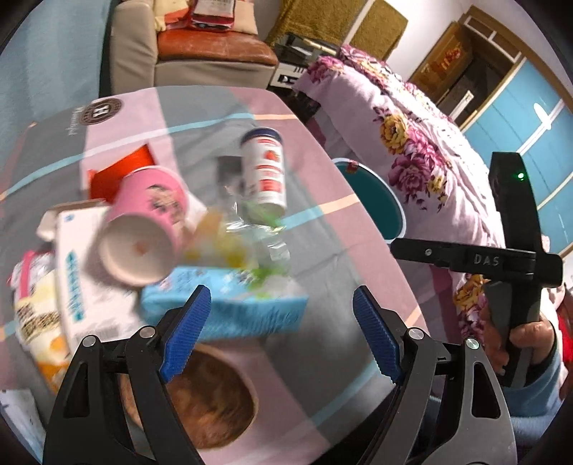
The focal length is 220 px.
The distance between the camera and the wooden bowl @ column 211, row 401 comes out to 0.14 m.
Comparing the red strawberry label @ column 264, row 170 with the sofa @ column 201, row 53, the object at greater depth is the sofa.
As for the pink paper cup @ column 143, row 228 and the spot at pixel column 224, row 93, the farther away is the spot at pixel column 224, row 93.
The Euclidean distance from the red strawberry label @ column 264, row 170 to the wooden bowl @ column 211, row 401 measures 0.24 m.
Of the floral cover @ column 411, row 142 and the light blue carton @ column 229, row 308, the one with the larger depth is the floral cover.
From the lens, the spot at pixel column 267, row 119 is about 0.36 m away.
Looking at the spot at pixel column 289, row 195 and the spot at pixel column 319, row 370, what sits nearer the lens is the spot at pixel column 319, row 370.
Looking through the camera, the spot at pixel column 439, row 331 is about 0.44 m away.
